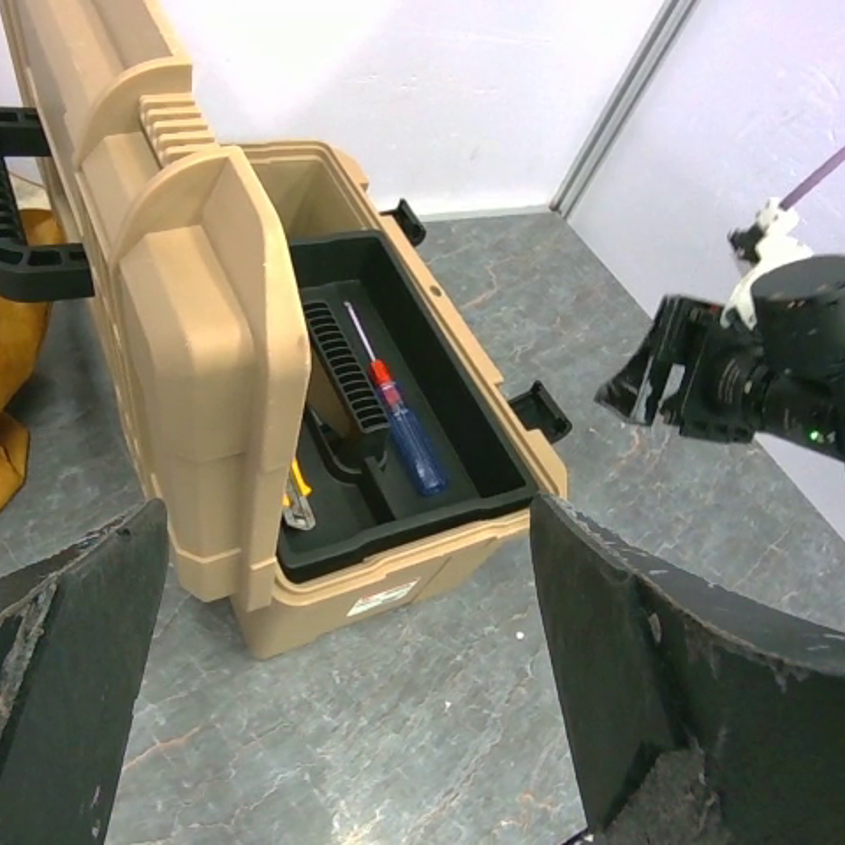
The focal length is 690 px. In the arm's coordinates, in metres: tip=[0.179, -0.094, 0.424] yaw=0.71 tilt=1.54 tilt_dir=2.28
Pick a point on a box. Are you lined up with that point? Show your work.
Box: at (208, 236)
Spot straight below the gripper: (203, 824)
Offset right in the image ≈ -0.043 m
Offset up in the image ≈ 0.110 m
Image right, in the arm's axes = (cos(yaw), sin(yaw)) = (cos(0.71), sin(0.71)) = (0.758, 0.652)
Image up, in the arm's axes = (-sin(yaw), cos(yaw)) = (-0.652, 0.758)
Move = offset right × image right + offset up × image up = -0.043 × (0.758, 0.652) + 0.110 × (-0.652, 0.758) = (-0.104, 0.055) m
Target = tip + move = (0.179, -0.094) + (-0.104, 0.055) = (0.075, -0.039) m
Distance to move = √((-0.104)² + 0.055²) = 0.118 m
Lined up (within 0.02 m)? 0.118 ≥ 0.02, so no
